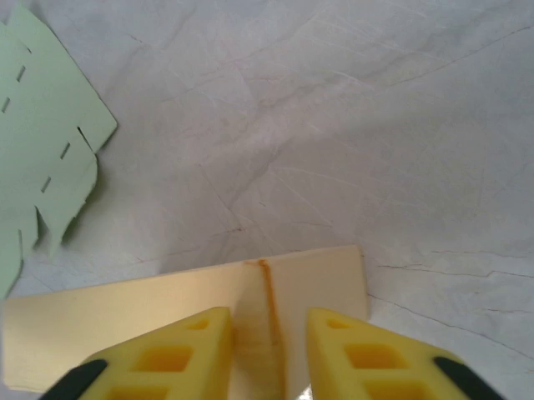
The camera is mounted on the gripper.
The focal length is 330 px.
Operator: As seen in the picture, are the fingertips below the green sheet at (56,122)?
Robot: Yes.
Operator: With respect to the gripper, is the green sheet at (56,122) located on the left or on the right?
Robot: Left.
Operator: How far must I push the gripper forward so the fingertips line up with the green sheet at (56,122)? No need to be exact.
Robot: 10 in.
